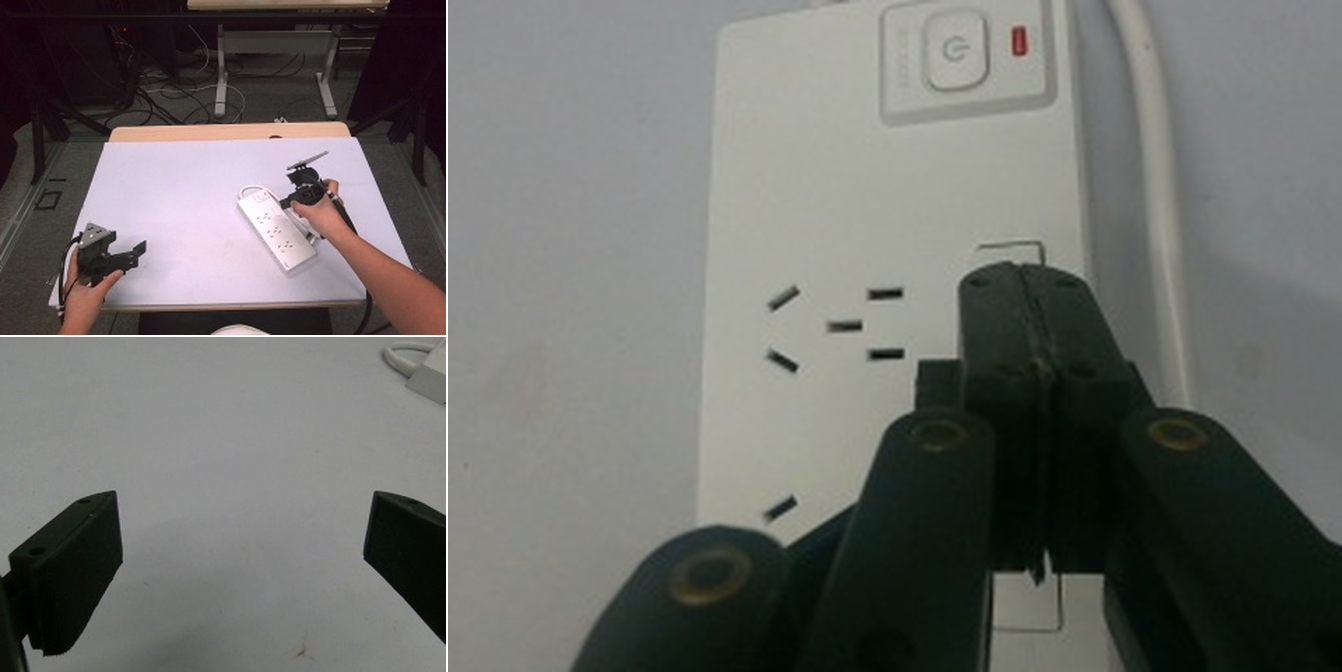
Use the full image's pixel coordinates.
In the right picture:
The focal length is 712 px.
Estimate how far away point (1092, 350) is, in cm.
8.1
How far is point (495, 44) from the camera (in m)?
0.223
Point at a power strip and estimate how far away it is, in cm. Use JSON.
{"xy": [903, 216], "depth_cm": 14.9}
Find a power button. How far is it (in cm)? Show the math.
Location: (955, 50)
Endpoints: (925, 50), (984, 50)
Size in the image = 984 − 925 = 59 px
Real size ≈ 1.3 cm
Depth = focal length × real size ÷ size in the image = 712 × 1.3 ÷ 59 = 15.7 cm
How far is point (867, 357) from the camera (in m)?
0.147
